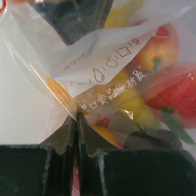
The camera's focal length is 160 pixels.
The TCP must translate sideways to align with the apple at (182, 94), by 9.9 centimetres right.
Projected onto the approach axis, the distance from the fingertips to the apple at (182, 94) comes to 1.3 centimetres.
